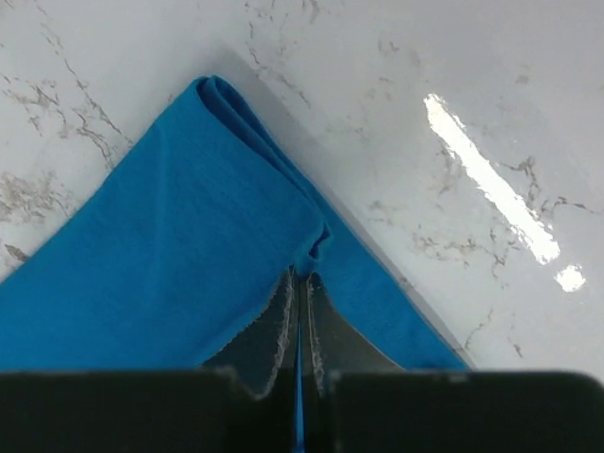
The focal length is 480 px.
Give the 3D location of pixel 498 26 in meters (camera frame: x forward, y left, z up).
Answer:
(0.156, -0.065, 0.067)

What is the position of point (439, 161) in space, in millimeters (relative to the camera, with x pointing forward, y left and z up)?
(173, -50, 24)

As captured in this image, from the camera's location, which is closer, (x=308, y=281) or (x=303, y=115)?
(x=308, y=281)

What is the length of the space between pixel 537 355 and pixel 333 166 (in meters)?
0.11

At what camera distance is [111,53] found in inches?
7.02

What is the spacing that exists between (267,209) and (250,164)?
1.7 centimetres

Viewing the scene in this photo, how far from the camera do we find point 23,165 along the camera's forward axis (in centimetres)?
20.0

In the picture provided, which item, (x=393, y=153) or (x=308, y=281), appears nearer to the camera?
(x=308, y=281)

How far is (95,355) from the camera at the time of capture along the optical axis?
8.29 inches

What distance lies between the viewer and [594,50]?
0.15 meters

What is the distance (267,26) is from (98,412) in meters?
0.16

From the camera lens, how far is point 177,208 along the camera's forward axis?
0.18 meters

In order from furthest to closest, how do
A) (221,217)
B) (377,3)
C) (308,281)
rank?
(221,217) > (377,3) > (308,281)

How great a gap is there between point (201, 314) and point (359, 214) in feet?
0.25

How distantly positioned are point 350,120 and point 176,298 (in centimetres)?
9.9

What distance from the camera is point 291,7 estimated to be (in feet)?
0.54

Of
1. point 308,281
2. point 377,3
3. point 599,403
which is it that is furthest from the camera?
point 377,3

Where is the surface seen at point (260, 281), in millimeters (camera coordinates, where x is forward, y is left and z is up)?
(183, 16, -21)

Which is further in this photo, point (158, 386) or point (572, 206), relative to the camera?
point (572, 206)

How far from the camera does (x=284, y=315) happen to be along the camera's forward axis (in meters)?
0.11

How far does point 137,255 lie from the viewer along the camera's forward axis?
7.61 inches

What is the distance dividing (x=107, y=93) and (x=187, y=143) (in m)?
0.04

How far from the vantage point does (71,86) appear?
0.607ft
